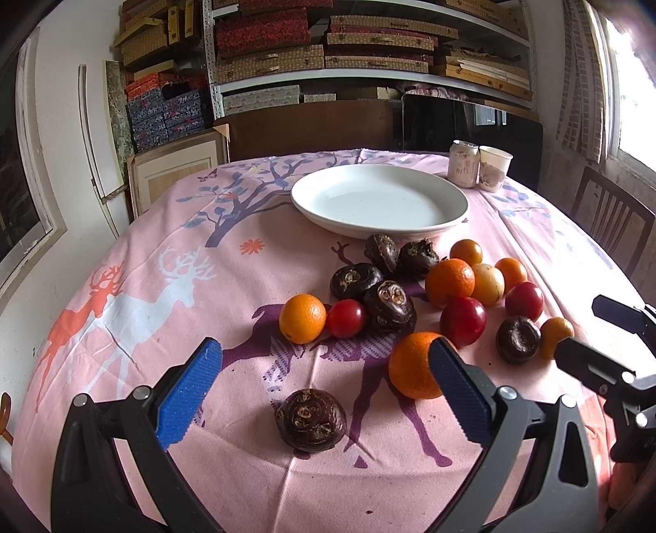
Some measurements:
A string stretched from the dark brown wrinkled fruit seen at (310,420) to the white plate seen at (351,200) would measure 32.1 centimetres.
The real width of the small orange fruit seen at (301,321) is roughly 3.3 centimetres.
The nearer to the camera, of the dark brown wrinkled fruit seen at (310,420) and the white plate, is the dark brown wrinkled fruit.
